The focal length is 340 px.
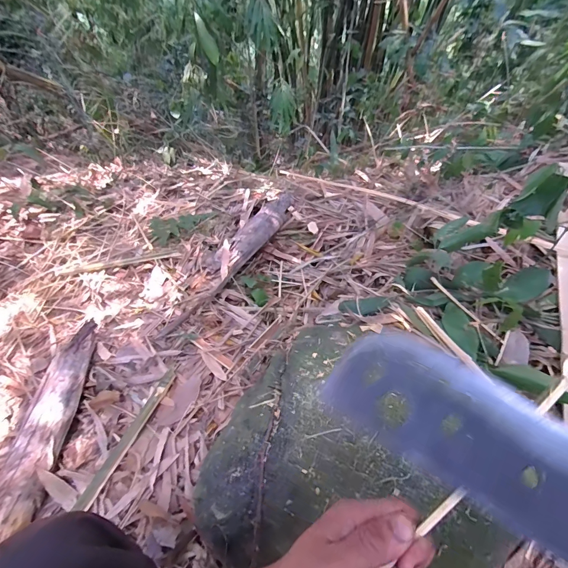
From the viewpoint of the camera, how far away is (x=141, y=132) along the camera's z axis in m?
1.84

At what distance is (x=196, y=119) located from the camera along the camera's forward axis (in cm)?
176.3

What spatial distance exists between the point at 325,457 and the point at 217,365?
48.3 cm

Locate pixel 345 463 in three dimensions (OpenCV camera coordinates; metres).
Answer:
(0.089, 0.258, 0.494)

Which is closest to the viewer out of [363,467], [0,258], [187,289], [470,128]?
[363,467]

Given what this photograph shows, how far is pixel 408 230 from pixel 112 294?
3.296 ft

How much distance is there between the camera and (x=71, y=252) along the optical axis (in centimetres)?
125.5

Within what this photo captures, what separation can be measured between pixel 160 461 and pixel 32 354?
54.7 cm

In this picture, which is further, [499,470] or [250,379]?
[250,379]

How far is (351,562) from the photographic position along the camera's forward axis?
204 millimetres

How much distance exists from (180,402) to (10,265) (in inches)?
34.43

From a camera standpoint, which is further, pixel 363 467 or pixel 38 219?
pixel 38 219

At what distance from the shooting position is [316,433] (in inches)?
20.28

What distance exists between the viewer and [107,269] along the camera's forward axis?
1213 mm

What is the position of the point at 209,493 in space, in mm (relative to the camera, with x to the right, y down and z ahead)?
(-119, 332, 545)

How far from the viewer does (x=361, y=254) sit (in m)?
1.10

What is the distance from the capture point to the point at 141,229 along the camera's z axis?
4.355 feet

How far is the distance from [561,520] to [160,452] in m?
0.78

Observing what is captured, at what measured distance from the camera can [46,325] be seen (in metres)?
1.07

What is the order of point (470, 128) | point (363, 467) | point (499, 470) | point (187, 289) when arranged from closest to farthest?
point (499, 470), point (363, 467), point (187, 289), point (470, 128)

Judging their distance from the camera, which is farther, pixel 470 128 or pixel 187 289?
pixel 470 128

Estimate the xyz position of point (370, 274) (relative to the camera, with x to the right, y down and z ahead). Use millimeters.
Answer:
(259, -29, 1026)

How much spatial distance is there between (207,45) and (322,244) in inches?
39.91
